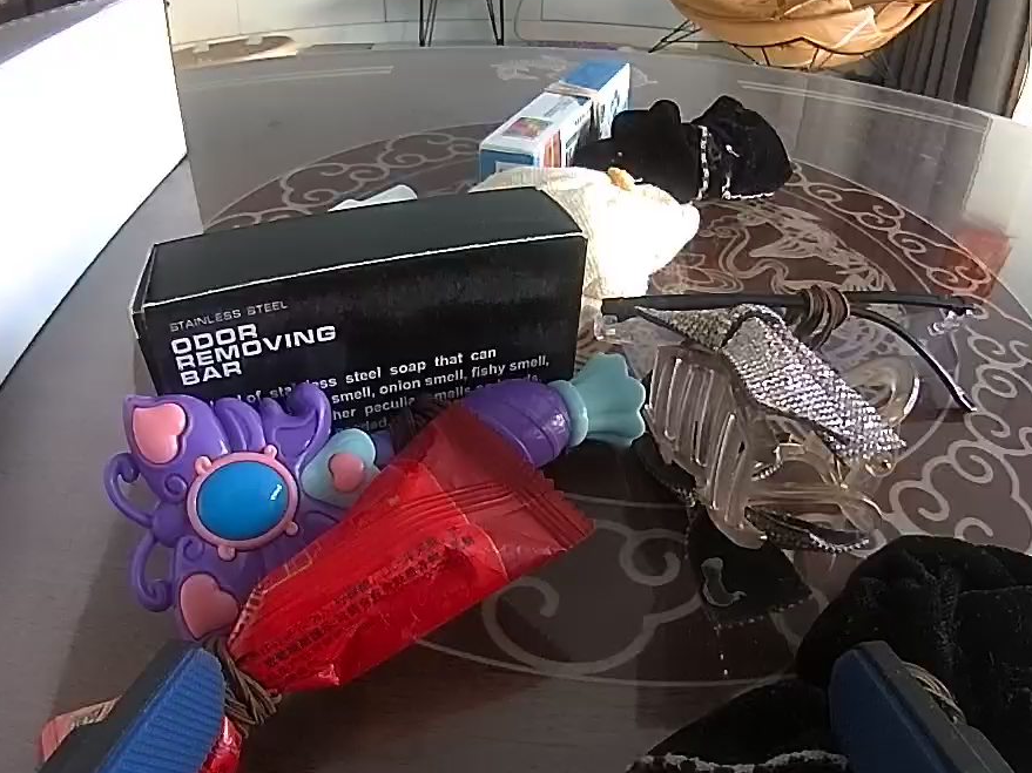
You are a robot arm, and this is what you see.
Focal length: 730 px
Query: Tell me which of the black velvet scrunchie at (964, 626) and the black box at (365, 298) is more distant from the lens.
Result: the black box
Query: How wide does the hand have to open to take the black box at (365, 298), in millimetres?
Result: 62 mm
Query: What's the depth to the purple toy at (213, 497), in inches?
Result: 6.3 in
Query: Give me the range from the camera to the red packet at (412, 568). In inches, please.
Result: 5.8 in
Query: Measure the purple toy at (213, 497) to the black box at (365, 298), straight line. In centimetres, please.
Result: 6.3 cm
